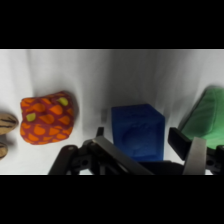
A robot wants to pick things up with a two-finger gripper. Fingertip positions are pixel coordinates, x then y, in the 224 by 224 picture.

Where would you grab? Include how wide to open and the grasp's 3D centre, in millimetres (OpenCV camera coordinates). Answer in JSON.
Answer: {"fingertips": [[15, 111], [82, 123]], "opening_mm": 81, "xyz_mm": [-77, 5, 147]}

